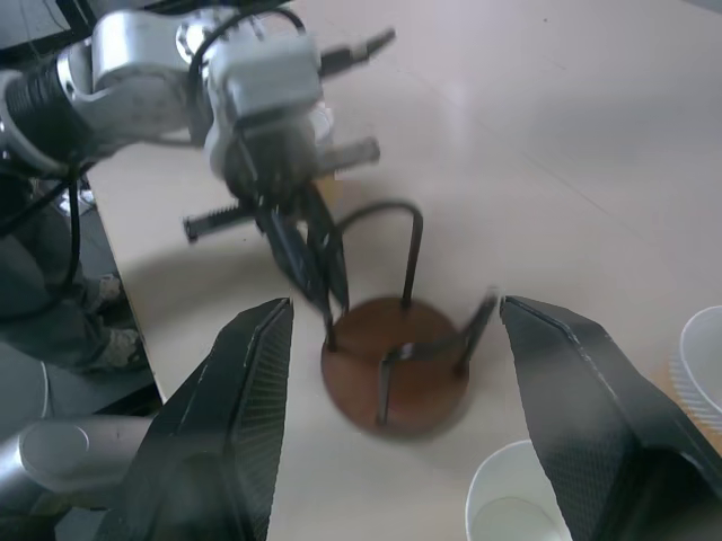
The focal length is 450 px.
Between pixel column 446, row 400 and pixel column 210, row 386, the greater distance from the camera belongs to pixel column 446, row 400.
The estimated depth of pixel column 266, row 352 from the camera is 7.9 cm.
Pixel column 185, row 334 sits 34.7 cm from the camera.
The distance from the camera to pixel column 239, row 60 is 19.9 cm.
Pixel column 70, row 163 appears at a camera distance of 30.5 cm.
